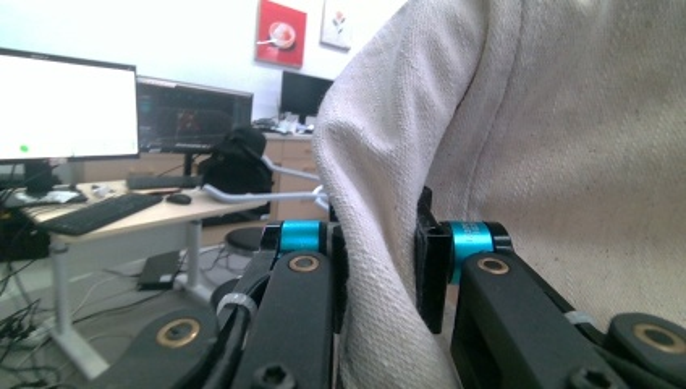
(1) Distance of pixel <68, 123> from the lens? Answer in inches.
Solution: Roughly 47.6 inches.
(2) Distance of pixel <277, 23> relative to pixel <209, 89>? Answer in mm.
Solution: About 1635 millimetres.
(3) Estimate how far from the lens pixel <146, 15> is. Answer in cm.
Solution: Looks like 228.3 centimetres.
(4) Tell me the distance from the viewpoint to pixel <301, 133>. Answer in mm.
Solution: Depth: 2923 millimetres.
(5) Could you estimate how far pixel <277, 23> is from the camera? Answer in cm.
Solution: Estimated at 294.9 centimetres.
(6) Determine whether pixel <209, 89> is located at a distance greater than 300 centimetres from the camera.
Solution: No.
